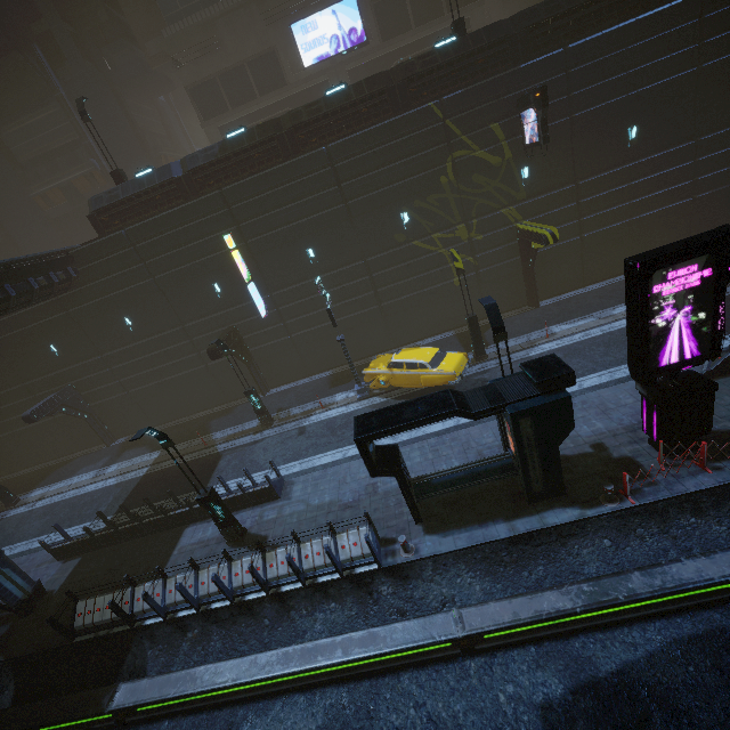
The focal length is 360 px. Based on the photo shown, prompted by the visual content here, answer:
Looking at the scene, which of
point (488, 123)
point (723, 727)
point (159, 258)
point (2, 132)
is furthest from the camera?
point (2, 132)

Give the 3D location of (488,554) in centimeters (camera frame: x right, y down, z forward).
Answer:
(347, 533, 1023)

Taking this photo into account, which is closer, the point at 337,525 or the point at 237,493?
the point at 337,525

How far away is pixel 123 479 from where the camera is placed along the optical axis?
20672 mm

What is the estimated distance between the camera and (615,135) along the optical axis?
18703 mm

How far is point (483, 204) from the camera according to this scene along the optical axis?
65.8 feet

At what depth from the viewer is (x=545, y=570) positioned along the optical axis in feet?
32.2

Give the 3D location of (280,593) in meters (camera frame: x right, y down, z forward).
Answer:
(-2.58, 6.95, 11.09)

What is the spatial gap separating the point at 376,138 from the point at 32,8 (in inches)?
1231

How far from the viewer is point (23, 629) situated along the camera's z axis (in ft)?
43.8

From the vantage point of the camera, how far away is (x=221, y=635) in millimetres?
11211

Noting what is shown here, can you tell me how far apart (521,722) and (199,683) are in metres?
8.19

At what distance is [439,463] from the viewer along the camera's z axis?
13438 millimetres

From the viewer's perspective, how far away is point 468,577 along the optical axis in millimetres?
10203

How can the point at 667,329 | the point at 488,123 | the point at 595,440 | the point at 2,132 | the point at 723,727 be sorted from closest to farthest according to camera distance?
the point at 723,727, the point at 667,329, the point at 595,440, the point at 488,123, the point at 2,132

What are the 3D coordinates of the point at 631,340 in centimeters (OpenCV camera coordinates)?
(687, -63, 941)

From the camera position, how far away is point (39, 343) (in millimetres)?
23188

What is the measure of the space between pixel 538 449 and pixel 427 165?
1565 centimetres

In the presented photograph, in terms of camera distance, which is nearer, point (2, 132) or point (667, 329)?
point (667, 329)

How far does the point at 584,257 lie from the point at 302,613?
74.4ft

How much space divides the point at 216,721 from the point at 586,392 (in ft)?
51.3

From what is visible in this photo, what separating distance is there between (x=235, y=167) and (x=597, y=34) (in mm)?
18352

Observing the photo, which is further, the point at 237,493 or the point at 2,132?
the point at 2,132
